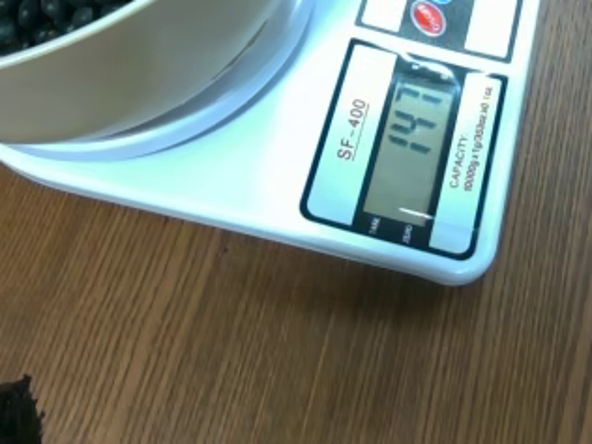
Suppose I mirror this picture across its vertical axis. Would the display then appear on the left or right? left
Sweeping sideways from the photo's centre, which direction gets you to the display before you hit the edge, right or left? right
